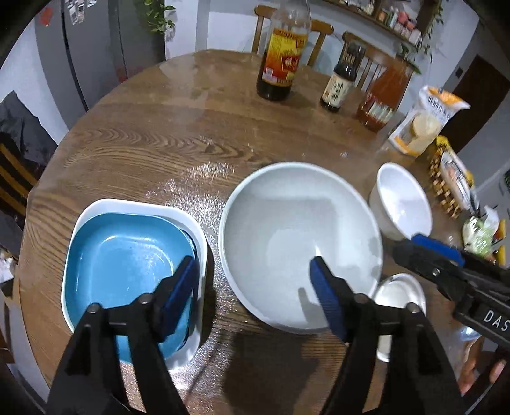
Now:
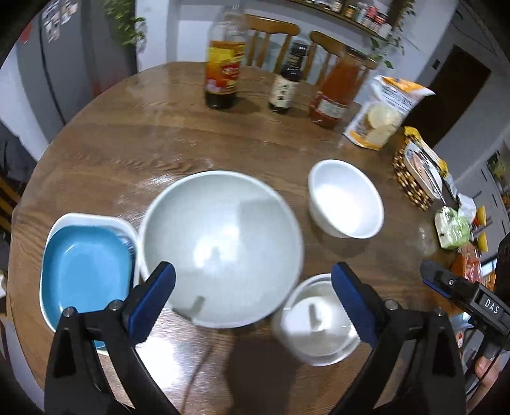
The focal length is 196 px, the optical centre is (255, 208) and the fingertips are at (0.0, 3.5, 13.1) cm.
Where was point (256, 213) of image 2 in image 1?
[336, 210]
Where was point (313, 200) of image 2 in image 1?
[382, 203]
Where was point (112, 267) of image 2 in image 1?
[160, 262]
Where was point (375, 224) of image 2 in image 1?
[426, 230]
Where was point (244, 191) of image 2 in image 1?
[327, 187]
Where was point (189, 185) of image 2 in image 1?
[271, 176]
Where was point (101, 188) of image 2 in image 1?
[139, 171]
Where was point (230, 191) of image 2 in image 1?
[313, 186]
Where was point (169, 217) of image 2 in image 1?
[250, 208]
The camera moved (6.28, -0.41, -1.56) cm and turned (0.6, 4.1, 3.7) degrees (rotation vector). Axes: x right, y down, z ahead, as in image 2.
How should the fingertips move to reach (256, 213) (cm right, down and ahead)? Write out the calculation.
Same point in image 1: (336, 210)
Lens distortion: too large to triangulate
Estimated depth ≈ 19.5 cm
Right of the camera = (x − centre x) × depth / focal length = (256 − 255) × 19.5 / 196 = 0.1 cm
Down from the camera = (y − centre y) × depth / focal length = (213 − 208) × 19.5 / 196 = 0.5 cm
From the fingertips = (right, down, depth) − fingertips = (0.1, 0.5, 19.5) − (0.0, 3.5, 13.1) = (0.1, -3.0, 6.4) cm
Between the fingers? no
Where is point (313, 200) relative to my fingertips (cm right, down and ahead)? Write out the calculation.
Same point in image 1: (382, 203)
Lens distortion: too large to triangulate
Estimated depth ≈ 20.8 cm
Right of the camera ≈ 6.3 cm
Down from the camera ≈ -0.9 cm
From the fingertips = (right, down, depth) − fingertips = (6.3, -0.9, 20.8) − (0.0, 3.5, 13.1) = (6.3, -4.4, 7.7) cm
Between the fingers? no
